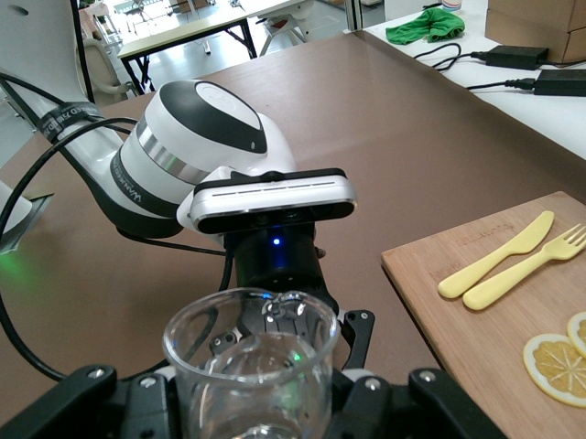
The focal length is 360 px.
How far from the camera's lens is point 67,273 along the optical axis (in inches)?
22.16

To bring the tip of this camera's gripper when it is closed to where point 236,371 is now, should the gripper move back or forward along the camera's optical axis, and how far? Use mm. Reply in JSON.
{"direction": "back", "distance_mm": 38}

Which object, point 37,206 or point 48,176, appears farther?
point 48,176

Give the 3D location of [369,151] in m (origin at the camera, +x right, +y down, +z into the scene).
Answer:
(0.130, -0.123, 0.624)

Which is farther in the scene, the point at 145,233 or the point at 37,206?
the point at 37,206

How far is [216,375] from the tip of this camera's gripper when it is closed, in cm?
5.7

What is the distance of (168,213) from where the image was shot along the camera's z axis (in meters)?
0.350

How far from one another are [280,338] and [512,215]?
1.242 feet

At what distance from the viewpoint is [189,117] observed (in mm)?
303

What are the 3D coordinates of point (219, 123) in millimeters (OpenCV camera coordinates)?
(-68, -86, 314)

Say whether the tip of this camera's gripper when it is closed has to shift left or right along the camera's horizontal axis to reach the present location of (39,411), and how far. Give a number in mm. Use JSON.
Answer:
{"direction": "left", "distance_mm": 52}

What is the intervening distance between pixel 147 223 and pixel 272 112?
56.7 cm

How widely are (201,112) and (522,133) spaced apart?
51.1 cm

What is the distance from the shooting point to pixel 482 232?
1.333 feet

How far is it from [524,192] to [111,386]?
1.682ft

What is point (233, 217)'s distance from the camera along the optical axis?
0.819 feet

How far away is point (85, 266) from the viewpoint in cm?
56.4

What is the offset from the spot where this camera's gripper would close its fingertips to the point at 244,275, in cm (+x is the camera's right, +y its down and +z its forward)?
(-3.1, -1.6, 12.2)

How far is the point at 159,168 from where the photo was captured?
0.319 m

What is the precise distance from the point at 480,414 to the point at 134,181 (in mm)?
327

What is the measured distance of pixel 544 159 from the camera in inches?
19.73

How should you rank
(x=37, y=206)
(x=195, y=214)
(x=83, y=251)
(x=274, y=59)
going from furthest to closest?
(x=274, y=59) → (x=37, y=206) → (x=83, y=251) → (x=195, y=214)

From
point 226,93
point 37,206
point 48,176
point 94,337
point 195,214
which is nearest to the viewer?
point 195,214

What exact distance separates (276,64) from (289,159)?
2.920 ft

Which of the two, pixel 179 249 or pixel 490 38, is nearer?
pixel 179 249

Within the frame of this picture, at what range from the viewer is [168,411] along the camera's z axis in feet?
0.322

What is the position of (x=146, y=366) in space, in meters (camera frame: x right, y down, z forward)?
(-0.168, 0.164, 0.398)
